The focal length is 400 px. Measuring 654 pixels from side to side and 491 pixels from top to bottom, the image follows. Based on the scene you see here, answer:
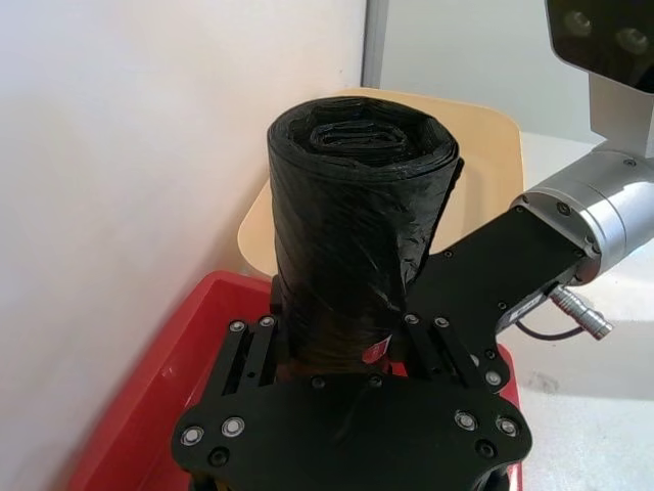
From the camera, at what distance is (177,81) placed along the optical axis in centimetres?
24.9

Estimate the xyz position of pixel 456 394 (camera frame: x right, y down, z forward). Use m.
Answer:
(0.035, 0.040, 0.108)

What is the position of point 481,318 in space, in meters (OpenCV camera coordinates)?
(0.065, 0.030, 0.166)

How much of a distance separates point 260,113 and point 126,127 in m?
0.17

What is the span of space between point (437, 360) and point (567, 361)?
0.31 metres

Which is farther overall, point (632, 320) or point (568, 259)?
point (632, 320)

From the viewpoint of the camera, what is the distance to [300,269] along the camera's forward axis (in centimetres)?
12.1

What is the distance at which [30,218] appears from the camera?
0.17 metres

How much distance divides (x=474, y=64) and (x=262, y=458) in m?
0.70

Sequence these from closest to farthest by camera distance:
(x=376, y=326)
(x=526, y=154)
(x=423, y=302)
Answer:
(x=376, y=326) < (x=423, y=302) < (x=526, y=154)

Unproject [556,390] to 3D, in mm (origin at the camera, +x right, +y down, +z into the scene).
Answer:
(200, 125, 347)

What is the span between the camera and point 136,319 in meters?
0.27

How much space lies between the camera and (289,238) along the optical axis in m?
0.12

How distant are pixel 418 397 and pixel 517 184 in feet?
1.34

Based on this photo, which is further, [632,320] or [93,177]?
[632,320]

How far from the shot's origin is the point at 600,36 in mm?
130

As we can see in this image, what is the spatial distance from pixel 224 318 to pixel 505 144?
17.10 inches

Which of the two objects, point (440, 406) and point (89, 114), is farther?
point (89, 114)

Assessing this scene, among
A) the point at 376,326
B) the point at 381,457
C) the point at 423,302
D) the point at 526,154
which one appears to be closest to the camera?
the point at 381,457

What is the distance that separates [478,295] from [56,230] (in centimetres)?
19.7

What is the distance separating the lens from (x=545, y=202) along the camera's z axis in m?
0.20

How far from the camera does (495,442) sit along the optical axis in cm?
9.4

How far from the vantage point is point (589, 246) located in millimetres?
181
